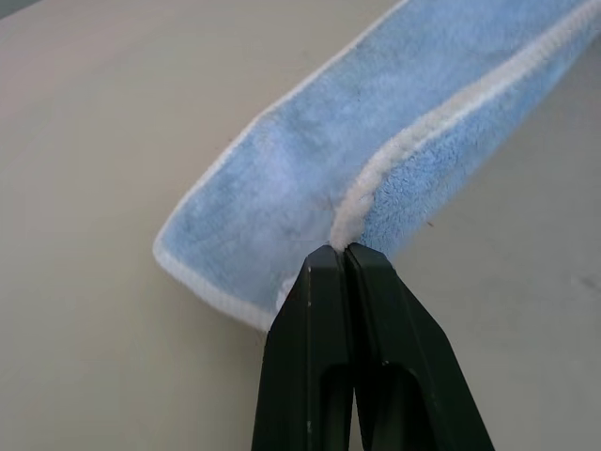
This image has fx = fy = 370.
What depth does the camera see point (316, 313) at? Report lengths in millimeters. Answer: 66 mm
Distance between point (375, 278) and point (305, 309) please
Report lengths in millimeters. Answer: 15 mm
Where along the depth axis is point (305, 309), counting from the camera? Report lengths in millimeters. Answer: 67 mm
Point (366, 419) is less than 50 mm from camera, true? Answer: no
So how far away from us is point (407, 307) in this picture? Report lengths in millimeters. Answer: 68 mm
